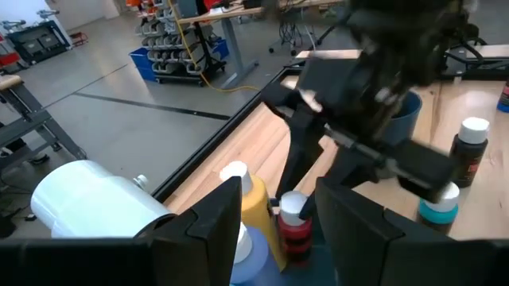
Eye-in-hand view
Q: In a mirror-image copy of the picture, is the dark bottle at 471,141 farther left than the blue paint bottle at 255,272?
A: Yes.
Q: If the camera were centred on the blue paint bottle at 255,272 and should pan to centre the dark bottle at 471,141, which pan direction would be an error, left or right?
A: Left.
Q: Sweeping a ruler's edge bottom-to-top across the picture, which object does it meet first, the blue paint bottle at 255,272 or the dark bottle at 471,141?
A: The blue paint bottle.
